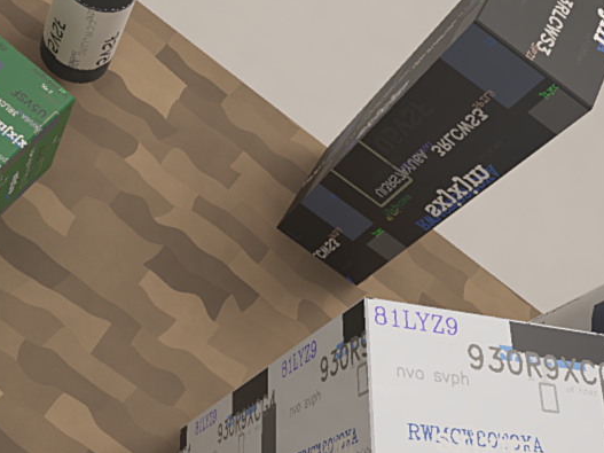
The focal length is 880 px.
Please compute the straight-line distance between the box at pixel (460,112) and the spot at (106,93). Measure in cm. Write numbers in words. twenty-three centimetres
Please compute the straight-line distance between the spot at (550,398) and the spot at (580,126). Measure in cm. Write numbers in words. one hundred seventy-four centimetres
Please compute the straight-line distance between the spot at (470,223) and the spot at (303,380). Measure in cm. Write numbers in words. one hundred forty-two centimetres
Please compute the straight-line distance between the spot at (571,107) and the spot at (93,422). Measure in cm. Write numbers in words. twenty-seven centimetres
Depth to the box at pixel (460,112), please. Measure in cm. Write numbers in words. forty centimetres
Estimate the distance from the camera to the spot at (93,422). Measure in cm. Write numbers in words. forty-four centimetres
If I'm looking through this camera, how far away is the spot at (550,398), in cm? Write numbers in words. thirty centimetres
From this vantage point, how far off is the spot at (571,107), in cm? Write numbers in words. thirty-seven centimetres
